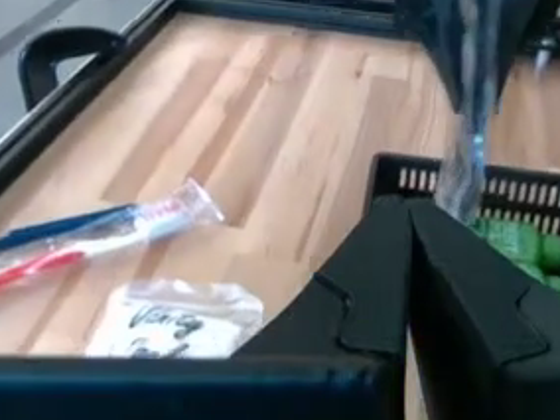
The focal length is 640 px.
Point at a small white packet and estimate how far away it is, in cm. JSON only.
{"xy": [172, 320], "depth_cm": 35.8}
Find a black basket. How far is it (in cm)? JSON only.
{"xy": [527, 194], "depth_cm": 44.3}
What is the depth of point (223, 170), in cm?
51.2
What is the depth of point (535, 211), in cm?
44.7
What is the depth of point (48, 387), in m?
0.035
